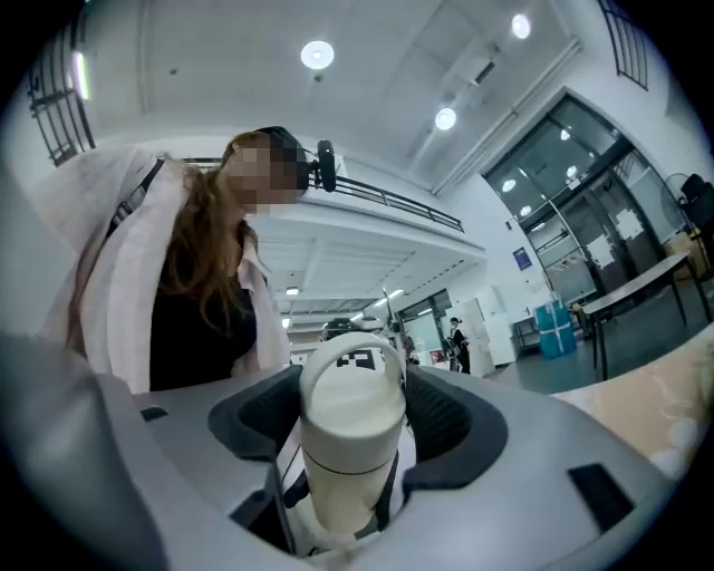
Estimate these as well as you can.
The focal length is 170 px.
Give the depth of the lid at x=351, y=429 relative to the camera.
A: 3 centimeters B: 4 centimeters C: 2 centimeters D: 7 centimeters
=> D
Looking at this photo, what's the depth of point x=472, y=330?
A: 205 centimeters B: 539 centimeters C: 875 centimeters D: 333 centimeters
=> D
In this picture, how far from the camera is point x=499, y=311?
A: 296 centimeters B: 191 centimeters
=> A
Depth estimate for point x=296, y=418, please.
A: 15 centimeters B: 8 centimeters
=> B
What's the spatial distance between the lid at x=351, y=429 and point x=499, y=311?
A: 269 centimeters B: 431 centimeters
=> B
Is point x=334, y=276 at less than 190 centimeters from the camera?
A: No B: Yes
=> A
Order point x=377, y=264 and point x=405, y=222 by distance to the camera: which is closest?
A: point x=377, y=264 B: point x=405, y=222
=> B
